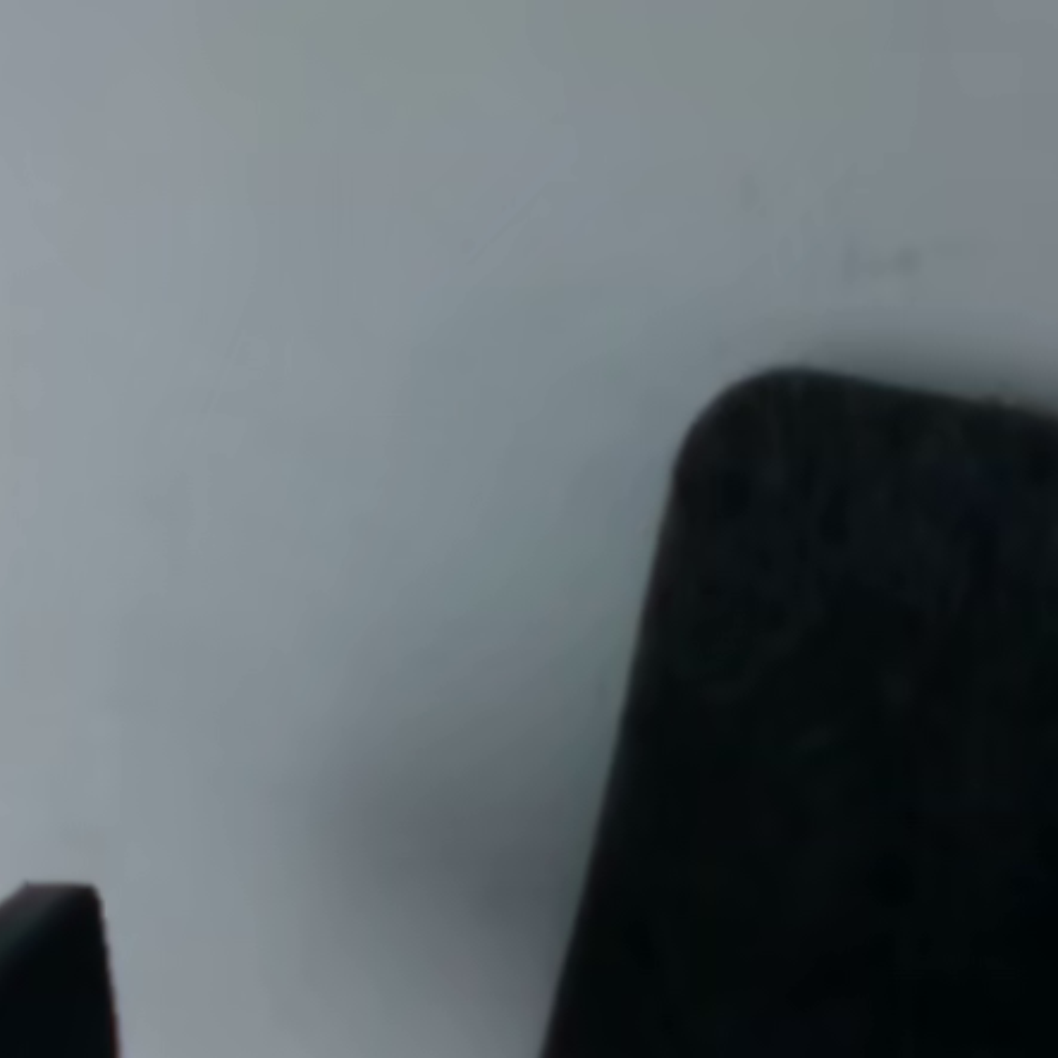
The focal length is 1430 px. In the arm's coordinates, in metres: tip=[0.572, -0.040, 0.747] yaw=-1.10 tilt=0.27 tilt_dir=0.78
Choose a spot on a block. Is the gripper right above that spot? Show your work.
Block: at (923, 765)
Spot straight below the gripper: (614, 952)
Gap right in the image ≈ 0.024 m
Gap up in the image ≈ 0.017 m
Image right, in the arm's axes = (cos(yaw), sin(yaw)) = (cos(-1.10), sin(-1.10)) = (0.454, -0.891)
Image up, in the arm's axes = (-sin(yaw), cos(yaw)) = (0.891, 0.454)
Move = gap right × image right + gap up × image up = 0.024 × (0.454, -0.891) + 0.017 × (0.891, 0.454) = (0.026, -0.014) m
New position = tip + move = (0.572, -0.040) + (0.026, -0.014) = (0.598, -0.054) m
Distance to move = √(0.026² + (-0.014)²) = 0.030 m
Lined up (within 0.02 m)? 0.030 ≥ 0.02, so no
